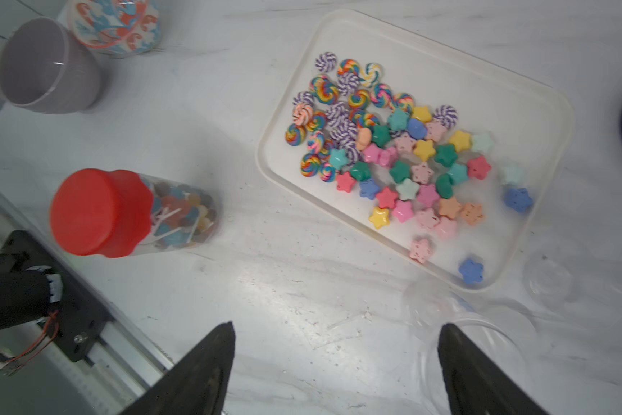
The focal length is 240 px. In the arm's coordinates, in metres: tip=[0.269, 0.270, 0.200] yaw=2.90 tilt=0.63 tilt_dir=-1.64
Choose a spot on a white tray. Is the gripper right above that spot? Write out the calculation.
White tray: pixel (502, 103)
Spot straight below the gripper: (356, 272)
Offset right in the image: about 0.164 m
Offset up in the image: about 0.177 m
Image right, in the arm's axes = (cos(yaw), sin(yaw)) = (cos(2.90), sin(2.90)) = (-0.971, 0.239)
Image up, in the arm's axes = (-sin(yaw), cos(yaw)) = (-0.239, -0.971)
Move = offset right * image right + offset up * image up = 0.164 * (-0.971, 0.239) + 0.177 * (-0.239, -0.971) = (-0.202, -0.133) m
Target = tip + move = (0.269, 0.270) + (-0.202, -0.133) = (0.067, 0.137) m
Distance to move = sqrt((-0.202)^2 + (-0.133)^2) = 0.242 m
Lined up (within 0.02 m)? 0.242 >= 0.02, so no
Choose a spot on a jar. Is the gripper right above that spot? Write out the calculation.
Jar: pixel (118, 213)
Spot straight below the gripper: (356, 272)
Offset right in the image: about -0.182 m
Offset up in the image: about 0.053 m
Image right, in the arm's axes = (cos(yaw), sin(yaw)) = (cos(2.90), sin(2.90)) = (-0.971, 0.239)
Image up, in the arm's axes = (-sin(yaw), cos(yaw)) = (-0.239, -0.971)
Move = offset right * image right + offset up * image up = -0.182 * (-0.971, 0.239) + 0.053 * (-0.239, -0.971) = (0.164, -0.095) m
Target = tip + move = (0.269, 0.270) + (0.164, -0.095) = (0.433, 0.175) m
Distance to move = sqrt(0.164^2 + (-0.095)^2) = 0.190 m
Lined up (within 0.02 m)? 0.190 >= 0.02, so no
